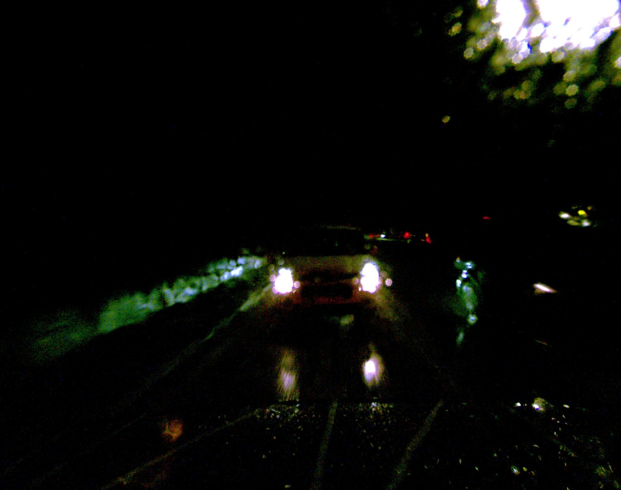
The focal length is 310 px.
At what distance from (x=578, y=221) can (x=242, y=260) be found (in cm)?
8335

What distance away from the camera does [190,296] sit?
21.9ft

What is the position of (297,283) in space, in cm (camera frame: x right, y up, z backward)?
(-21, -62, -513)

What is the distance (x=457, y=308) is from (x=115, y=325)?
526 cm

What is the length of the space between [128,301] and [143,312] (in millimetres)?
358

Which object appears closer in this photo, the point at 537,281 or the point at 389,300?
the point at 537,281

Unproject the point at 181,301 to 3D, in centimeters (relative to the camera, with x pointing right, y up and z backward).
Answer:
(-249, -110, -633)

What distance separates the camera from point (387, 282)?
10.3 metres

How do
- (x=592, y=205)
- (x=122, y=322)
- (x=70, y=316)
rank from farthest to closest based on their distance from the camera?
(x=592, y=205) → (x=122, y=322) → (x=70, y=316)

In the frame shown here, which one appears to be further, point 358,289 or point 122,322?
point 358,289

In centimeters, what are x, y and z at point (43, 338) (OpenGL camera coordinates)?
(-272, -95, -346)

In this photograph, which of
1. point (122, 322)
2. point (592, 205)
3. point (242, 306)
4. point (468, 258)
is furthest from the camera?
point (592, 205)

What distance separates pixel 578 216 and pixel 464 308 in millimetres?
84251

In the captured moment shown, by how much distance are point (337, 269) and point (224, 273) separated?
4180 millimetres

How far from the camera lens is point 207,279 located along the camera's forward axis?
309 inches

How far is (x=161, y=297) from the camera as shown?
5.53m

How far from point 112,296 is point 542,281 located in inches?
207

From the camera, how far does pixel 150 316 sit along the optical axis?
530cm

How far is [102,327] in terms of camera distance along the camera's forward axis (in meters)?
4.25

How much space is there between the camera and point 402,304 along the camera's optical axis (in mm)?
7118

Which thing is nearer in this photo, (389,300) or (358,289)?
(358,289)

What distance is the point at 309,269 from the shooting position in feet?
17.6

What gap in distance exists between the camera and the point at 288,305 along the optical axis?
5064 millimetres
